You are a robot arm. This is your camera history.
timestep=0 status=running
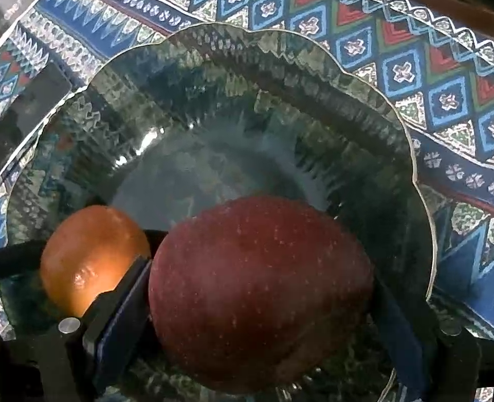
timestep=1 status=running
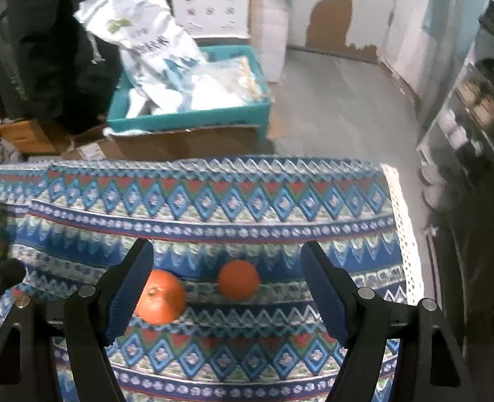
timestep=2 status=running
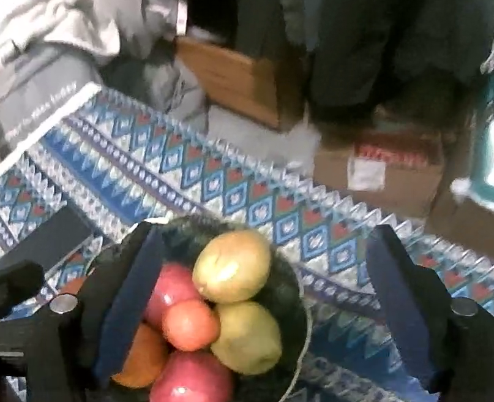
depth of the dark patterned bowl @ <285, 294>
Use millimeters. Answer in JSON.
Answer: {"answer_mm": 352}
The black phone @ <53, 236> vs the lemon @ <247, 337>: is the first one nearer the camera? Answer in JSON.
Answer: {"answer": false}
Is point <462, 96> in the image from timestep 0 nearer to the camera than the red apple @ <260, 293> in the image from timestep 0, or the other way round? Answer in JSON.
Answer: {"answer": "red apple @ <260, 293> in the image from timestep 0"}
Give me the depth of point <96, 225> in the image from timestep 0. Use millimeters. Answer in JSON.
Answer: {"answer_mm": 154}
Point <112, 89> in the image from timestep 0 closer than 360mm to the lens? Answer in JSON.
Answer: {"answer": true}
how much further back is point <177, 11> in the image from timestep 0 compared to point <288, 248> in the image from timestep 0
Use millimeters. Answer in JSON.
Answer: {"answer_mm": 157}
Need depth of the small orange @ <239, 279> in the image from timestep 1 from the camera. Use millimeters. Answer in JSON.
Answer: {"answer_mm": 252}
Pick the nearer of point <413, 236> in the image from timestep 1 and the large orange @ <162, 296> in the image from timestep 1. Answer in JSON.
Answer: {"answer": "large orange @ <162, 296> in the image from timestep 1"}
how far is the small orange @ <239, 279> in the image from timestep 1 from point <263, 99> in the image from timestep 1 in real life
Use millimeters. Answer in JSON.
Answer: {"answer_mm": 369}
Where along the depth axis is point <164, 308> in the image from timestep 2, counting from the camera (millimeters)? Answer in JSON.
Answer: {"answer_mm": 340}
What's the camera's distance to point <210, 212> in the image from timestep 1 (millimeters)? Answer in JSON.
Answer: {"answer_mm": 327}
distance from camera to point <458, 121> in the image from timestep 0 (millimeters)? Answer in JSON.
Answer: {"answer_mm": 153}
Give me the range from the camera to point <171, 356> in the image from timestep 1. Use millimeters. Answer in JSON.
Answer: {"answer_mm": 233}
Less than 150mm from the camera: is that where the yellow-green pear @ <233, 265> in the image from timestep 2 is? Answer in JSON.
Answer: {"answer": false}
